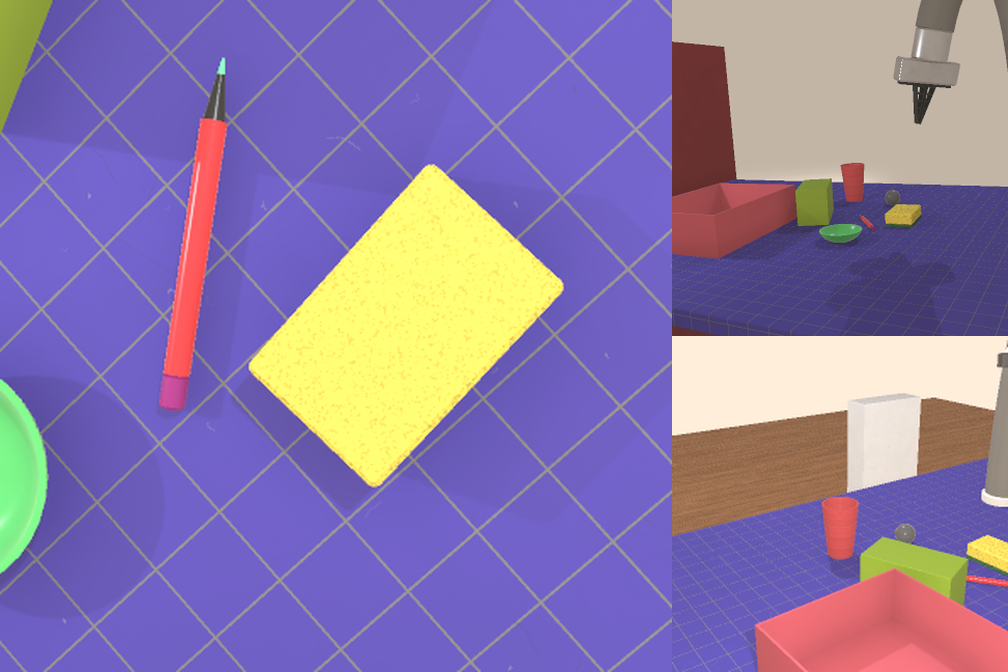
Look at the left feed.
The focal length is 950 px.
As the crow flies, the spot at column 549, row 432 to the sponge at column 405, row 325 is 6.8 centimetres.
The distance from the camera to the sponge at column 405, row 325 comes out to 30.9 centimetres.
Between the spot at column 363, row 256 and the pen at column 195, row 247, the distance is 6.8 centimetres.
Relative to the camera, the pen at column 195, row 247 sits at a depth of 34.5 centimetres.
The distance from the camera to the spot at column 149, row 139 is 35.6 centimetres.
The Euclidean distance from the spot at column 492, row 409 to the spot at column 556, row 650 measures 9.0 centimetres.
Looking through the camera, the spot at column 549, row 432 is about 33.1 centimetres away.
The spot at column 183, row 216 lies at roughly 35.5 centimetres from the camera.
